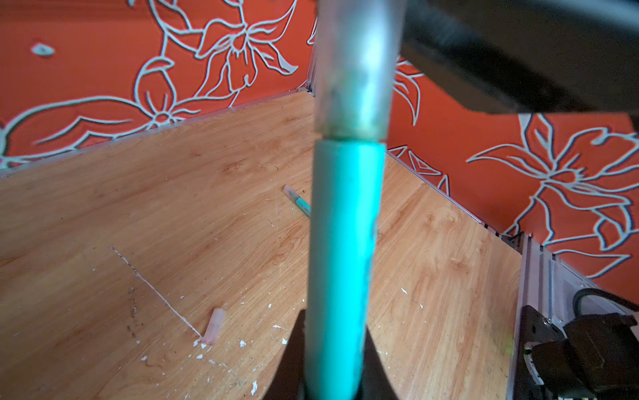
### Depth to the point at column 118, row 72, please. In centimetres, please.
37.7 centimetres

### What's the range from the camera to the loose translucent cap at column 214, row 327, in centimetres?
27.2 centimetres

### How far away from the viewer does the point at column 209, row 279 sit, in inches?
12.1 inches

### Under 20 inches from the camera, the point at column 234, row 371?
yes

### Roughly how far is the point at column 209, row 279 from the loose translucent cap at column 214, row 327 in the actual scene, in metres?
0.061 metres

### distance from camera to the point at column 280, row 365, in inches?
2.7 inches

